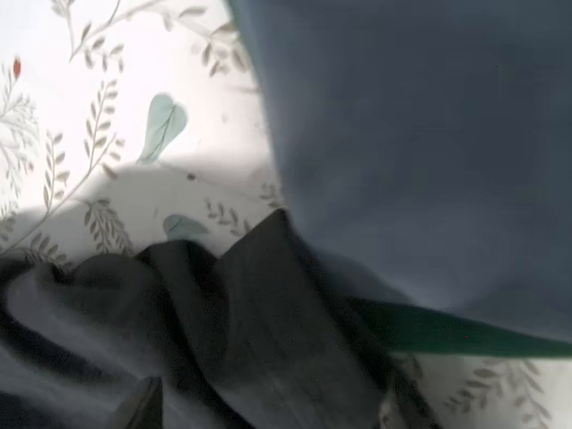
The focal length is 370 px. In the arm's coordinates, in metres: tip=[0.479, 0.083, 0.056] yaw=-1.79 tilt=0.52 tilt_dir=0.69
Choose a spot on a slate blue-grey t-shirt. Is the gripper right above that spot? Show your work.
Slate blue-grey t-shirt: at (531, 99)
Spot straight below the gripper: (317, 319)
Offset right in the image ≈ 0.052 m
Offset up in the image ≈ 0.070 m
Image right, in the arm's axes = (cos(yaw), sin(yaw)) = (cos(-1.79), sin(-1.79)) = (-0.217, -0.976)
Image up, in the arm's axes = (-sin(yaw), cos(yaw)) = (0.976, -0.217)
Move = offset right * image right + offset up * image up = 0.052 * (-0.217, -0.976) + 0.070 * (0.976, -0.217) = (0.057, -0.066) m
Target = tip + move = (0.479, 0.083) + (0.057, -0.066) = (0.536, 0.017) m
Distance to move = sqrt(0.057^2 + (-0.066)^2) = 0.087 m
Lined up (within 0.02 m)? 0.087 >= 0.02, so no
